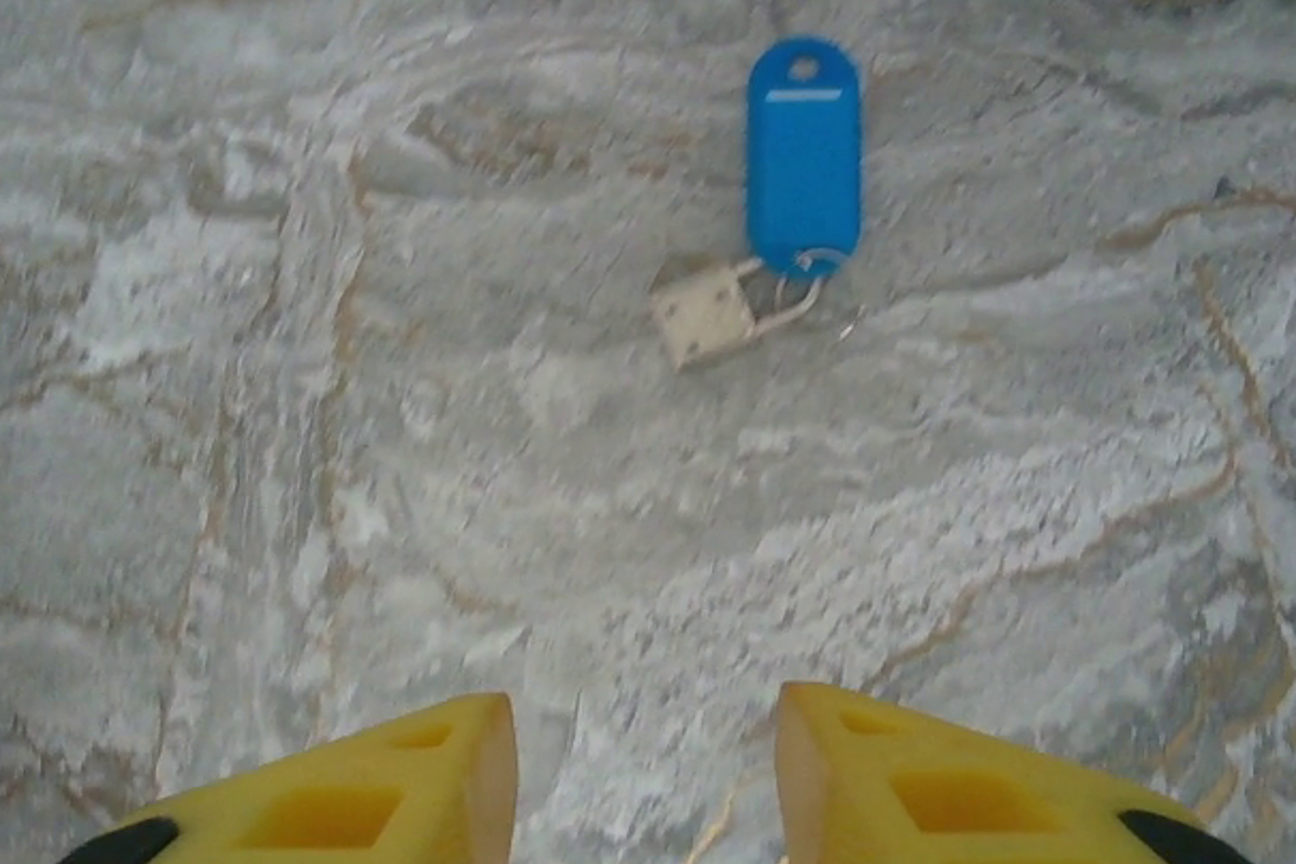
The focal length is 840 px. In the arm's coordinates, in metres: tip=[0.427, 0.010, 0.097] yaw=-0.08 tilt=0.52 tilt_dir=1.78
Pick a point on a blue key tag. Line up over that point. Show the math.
Blue key tag: at (805, 155)
Spot straight below the gripper: (707, 603)
Gap right in the picture: about 0.022 m
Gap up in the picture: about 0.088 m
Picture right, in the arm's axes = (cos(yaw), sin(yaw)) = (cos(-0.08), sin(-0.08)) = (0.997, -0.080)
Picture up, in the arm's axes = (-sin(yaw), cos(yaw)) = (0.080, 0.997)
Move = gap right * picture right + gap up * picture up = 0.022 * (0.997, -0.080) + 0.088 * (0.080, 0.997) = (0.029, 0.086) m
Target = tip + move = (0.427, 0.010) + (0.029, 0.086) = (0.456, 0.096) m
Distance to move = sqrt(0.029^2 + 0.086^2) = 0.091 m
Lined up before the move (within 0.02 m)? 0.091 >= 0.02, so no
